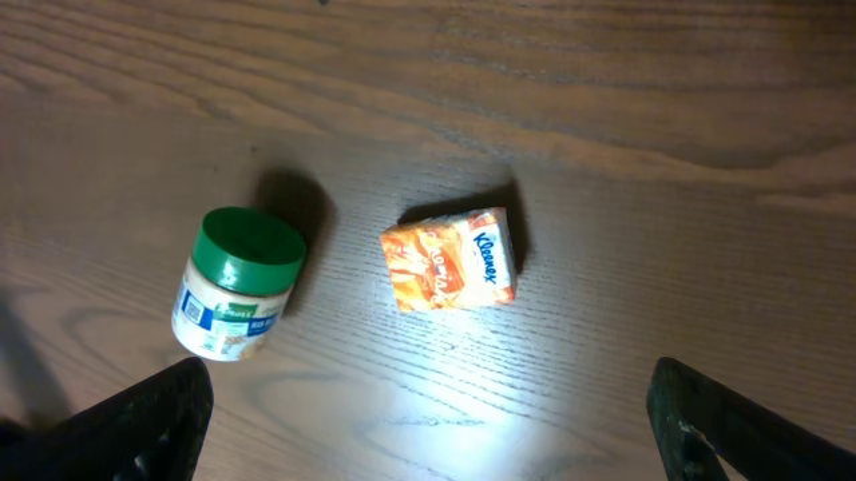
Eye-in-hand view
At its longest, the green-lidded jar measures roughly 9.8 cm.
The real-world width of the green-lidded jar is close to 6.1 cm.
